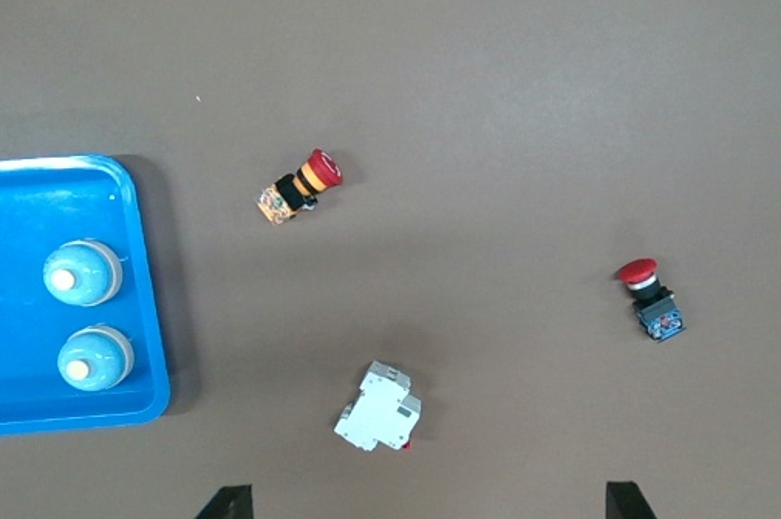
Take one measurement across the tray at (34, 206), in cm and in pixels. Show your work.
Physical span ≈ 26.2 cm
Edge pixels: (53, 158), (71, 428)
Span in the image = sqrt((71 - 53)^2 + (428 - 158)^2) = 271 px
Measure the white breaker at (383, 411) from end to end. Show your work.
Physical span ≈ 8.4 cm
Edge pixels: (364, 450), (402, 374)
Span in the image = sqrt((402 - 364)^2 + (450 - 374)^2) = 85 px
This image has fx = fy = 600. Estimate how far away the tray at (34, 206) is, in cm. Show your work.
Depth = focal length * physical span / span in the image = 600 * 26.2 / 271 = 58.0 cm
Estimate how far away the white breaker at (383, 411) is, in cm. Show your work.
Depth = focal length * physical span / span in the image = 600 * 8.4 / 85 = 59.3 cm
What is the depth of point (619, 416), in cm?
63.1
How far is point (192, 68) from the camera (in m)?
0.556
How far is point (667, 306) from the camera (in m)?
0.582
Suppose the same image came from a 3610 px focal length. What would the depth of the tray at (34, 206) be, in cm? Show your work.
Depth = focal length * physical span / span in the image = 3610 * 26.2 / 271 = 349.0 cm
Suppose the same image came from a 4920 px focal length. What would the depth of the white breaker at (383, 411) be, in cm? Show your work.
Depth = focal length * physical span / span in the image = 4920 * 8.4 / 85 = 486.2 cm
